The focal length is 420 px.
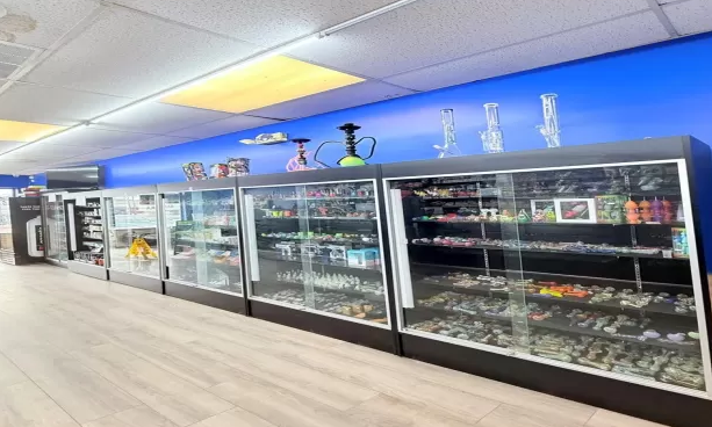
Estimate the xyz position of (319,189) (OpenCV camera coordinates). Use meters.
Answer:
(-0.33, -0.23, 3.96)

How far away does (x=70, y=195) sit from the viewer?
7923 mm

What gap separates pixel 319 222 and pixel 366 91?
132 cm

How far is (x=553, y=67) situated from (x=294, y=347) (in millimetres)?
2859

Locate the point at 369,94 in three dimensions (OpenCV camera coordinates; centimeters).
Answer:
(13, -104, 364)

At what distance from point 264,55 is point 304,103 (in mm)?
1288

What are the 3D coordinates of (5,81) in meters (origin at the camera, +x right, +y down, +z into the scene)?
(-2.43, -0.92, 3.00)

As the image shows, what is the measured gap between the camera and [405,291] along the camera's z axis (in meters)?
3.13

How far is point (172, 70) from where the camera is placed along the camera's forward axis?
9.40ft

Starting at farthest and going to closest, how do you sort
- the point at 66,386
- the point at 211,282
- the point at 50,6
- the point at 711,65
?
1. the point at 211,282
2. the point at 66,386
3. the point at 711,65
4. the point at 50,6

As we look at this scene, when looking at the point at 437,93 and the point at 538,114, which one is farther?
the point at 437,93

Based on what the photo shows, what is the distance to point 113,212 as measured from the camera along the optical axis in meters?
7.11

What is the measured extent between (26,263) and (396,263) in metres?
10.1

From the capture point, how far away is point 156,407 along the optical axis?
2.52m

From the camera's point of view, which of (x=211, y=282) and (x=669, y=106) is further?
(x=211, y=282)

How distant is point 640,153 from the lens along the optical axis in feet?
6.47

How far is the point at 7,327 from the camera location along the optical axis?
176 inches

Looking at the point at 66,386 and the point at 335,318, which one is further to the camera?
the point at 335,318

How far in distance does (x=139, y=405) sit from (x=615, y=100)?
348cm

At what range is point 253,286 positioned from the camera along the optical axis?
441 centimetres

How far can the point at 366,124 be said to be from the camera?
4035 millimetres

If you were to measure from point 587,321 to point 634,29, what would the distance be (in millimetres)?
1723

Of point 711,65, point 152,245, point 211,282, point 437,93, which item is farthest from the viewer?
point 152,245
